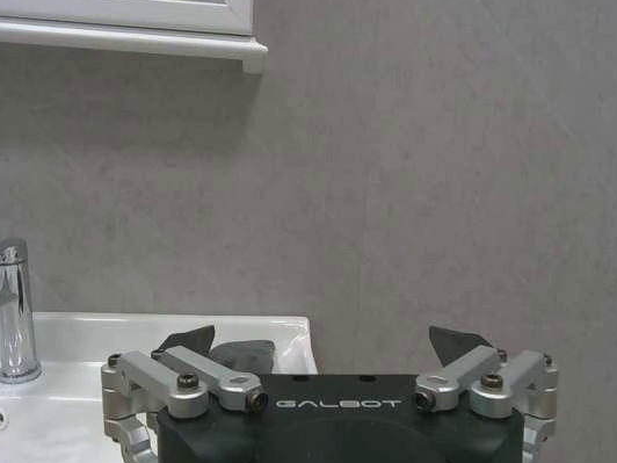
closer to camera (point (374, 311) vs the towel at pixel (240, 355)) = The towel at pixel (240, 355).
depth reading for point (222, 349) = 62 centimetres.
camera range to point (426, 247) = 73 centimetres.
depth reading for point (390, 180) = 70 centimetres.
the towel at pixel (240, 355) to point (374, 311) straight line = 24 centimetres.
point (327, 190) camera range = 69 centimetres.
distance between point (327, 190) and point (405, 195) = 12 centimetres.
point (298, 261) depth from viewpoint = 70 centimetres.
